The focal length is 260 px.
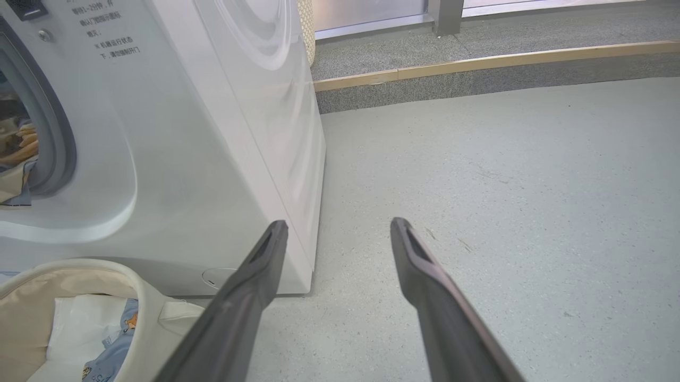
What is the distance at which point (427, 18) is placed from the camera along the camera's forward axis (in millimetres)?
925

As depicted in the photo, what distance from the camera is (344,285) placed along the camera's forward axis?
18.89 inches

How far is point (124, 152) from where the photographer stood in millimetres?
243

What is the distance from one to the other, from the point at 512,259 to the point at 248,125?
0.497 m

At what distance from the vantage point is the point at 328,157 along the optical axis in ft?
2.444

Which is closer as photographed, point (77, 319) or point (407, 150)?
point (77, 319)

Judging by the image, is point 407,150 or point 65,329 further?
point 407,150

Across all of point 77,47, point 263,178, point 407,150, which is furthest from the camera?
point 407,150

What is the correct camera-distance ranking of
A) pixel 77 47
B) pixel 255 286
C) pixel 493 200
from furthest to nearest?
pixel 493 200 → pixel 77 47 → pixel 255 286

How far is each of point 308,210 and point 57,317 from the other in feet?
1.428

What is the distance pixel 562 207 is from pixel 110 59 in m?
0.724

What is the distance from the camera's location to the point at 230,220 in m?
0.291

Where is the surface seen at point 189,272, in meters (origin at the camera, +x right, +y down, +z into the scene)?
(-0.225, 0.125, 0.392)

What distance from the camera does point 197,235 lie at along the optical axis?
0.314 metres

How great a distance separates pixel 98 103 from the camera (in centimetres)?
20.6

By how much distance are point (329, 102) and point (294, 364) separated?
730mm

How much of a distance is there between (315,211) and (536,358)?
43.2 centimetres

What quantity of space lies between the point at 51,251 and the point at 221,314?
494 millimetres

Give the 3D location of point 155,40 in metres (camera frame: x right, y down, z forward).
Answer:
(-0.113, -0.093, 0.157)

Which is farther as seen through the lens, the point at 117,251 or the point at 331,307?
the point at 331,307

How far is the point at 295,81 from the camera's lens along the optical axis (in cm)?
44.8

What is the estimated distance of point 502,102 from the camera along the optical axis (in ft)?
2.647

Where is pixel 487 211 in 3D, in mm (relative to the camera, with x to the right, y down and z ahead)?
(316, 46, 549)
